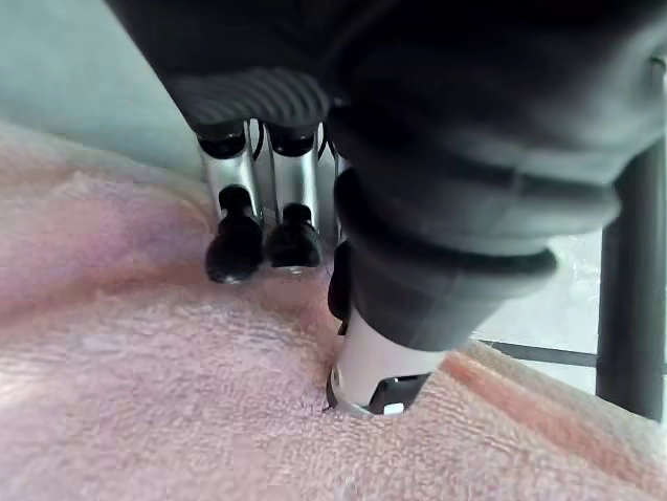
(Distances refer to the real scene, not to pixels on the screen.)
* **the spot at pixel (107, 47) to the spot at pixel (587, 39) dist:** 199 mm
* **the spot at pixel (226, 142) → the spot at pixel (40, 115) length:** 101 mm
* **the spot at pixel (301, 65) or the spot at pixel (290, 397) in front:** The spot at pixel (301, 65)
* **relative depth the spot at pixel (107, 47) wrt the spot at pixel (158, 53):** 83 mm
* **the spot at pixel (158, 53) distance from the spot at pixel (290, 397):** 102 mm
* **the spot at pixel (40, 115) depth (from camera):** 156 mm
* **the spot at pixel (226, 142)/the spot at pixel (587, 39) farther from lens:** The spot at pixel (226, 142)
